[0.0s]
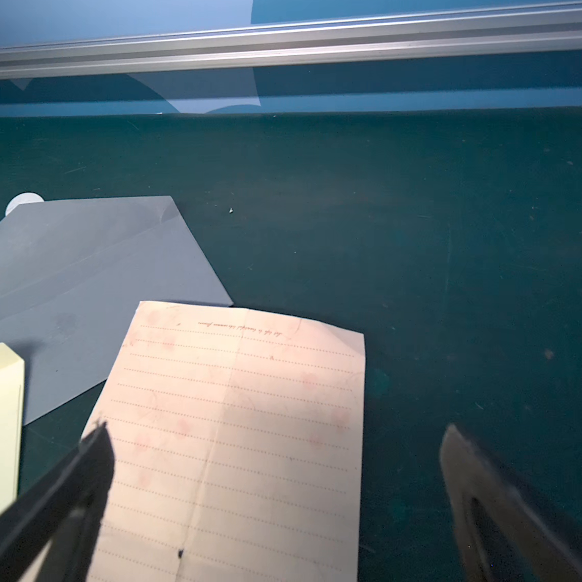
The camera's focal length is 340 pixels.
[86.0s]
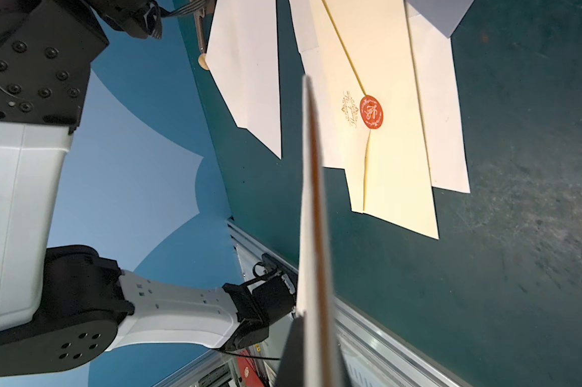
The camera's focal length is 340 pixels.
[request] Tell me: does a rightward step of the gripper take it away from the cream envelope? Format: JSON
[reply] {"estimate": false}
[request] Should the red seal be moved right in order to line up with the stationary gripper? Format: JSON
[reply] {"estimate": false}
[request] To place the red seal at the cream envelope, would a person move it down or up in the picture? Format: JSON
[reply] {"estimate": "up"}
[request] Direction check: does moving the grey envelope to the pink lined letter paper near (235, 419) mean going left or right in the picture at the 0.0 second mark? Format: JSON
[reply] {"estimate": "right"}
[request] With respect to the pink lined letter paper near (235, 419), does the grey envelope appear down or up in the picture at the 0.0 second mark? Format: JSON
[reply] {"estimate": "up"}
